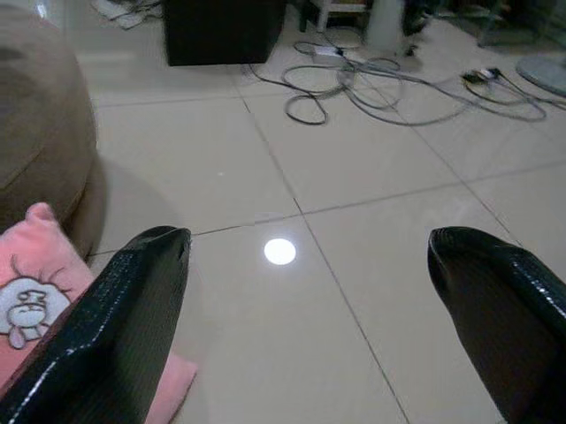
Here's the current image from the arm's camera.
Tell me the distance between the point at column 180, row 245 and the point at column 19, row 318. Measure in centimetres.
That's roughly 37.7 centimetres.

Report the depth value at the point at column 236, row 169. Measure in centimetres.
I'd say 98.3 centimetres.

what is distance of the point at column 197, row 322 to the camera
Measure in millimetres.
Close to 699 millimetres.

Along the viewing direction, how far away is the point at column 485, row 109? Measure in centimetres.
That's 137.5 centimetres.

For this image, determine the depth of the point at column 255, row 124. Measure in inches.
44.3 inches or so.

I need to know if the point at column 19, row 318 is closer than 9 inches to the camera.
No

